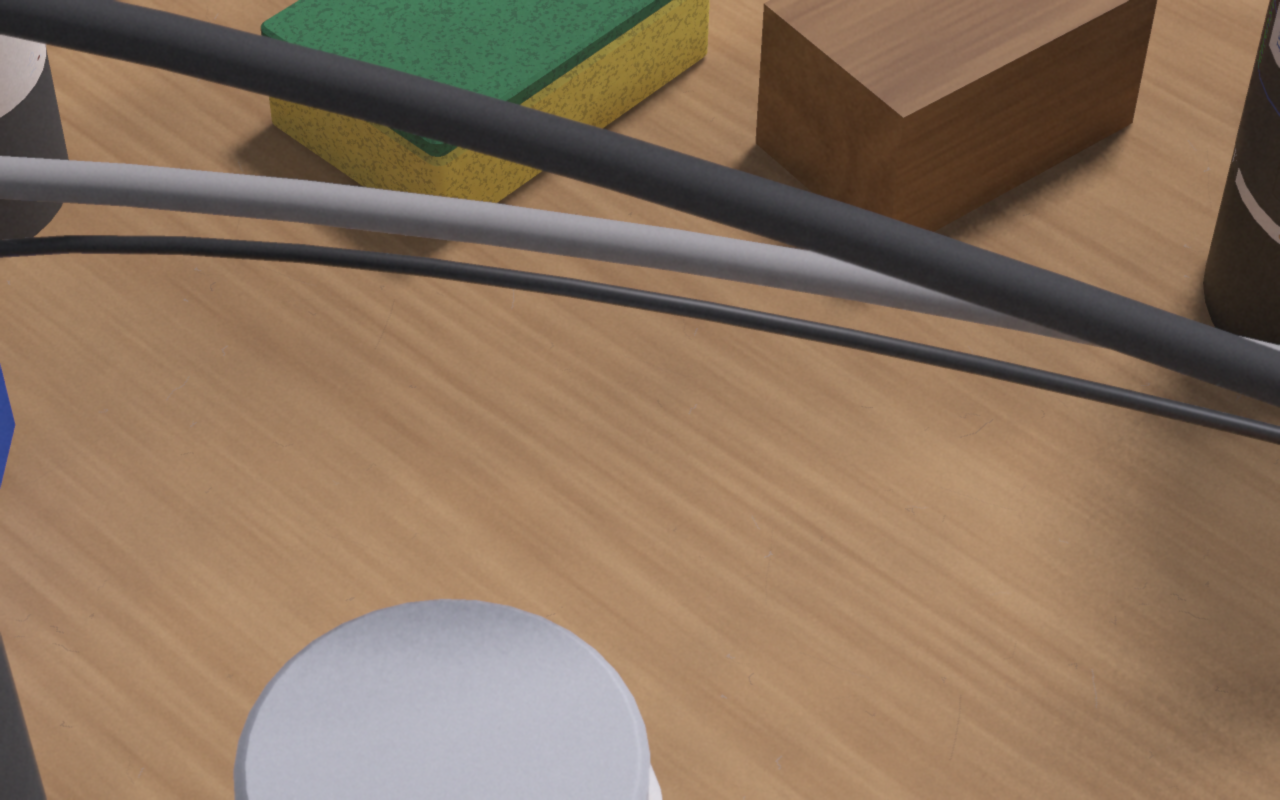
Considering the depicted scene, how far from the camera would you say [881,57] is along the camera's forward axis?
0.615 metres

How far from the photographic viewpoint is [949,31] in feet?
2.041

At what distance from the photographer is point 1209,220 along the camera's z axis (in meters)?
0.645

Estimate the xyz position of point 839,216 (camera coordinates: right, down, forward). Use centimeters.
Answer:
(3.0, -2.8, 39.0)

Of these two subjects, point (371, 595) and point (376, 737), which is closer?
point (376, 737)

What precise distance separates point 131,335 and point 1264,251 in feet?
0.863

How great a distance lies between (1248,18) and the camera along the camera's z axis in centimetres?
69.8

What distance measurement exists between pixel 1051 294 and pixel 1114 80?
0.267 meters

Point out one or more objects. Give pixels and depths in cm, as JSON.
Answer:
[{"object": "block", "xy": [942, 95], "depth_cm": 60.6}]

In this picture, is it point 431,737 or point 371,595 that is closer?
point 431,737

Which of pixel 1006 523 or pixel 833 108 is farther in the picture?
pixel 833 108

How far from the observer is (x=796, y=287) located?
445 millimetres

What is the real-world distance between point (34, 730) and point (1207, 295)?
0.290 metres

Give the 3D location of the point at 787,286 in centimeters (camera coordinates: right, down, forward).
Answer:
(2.5, -1.9, 44.5)

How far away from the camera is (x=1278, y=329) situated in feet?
1.955

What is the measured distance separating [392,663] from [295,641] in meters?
0.154

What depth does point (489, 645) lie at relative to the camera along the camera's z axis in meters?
0.406

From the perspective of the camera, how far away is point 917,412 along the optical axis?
0.600 m
